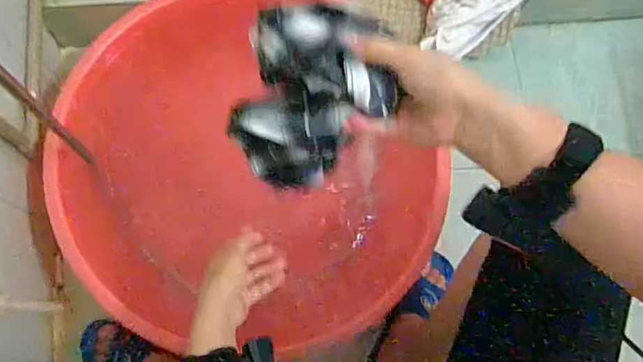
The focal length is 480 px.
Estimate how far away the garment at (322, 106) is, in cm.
40.8
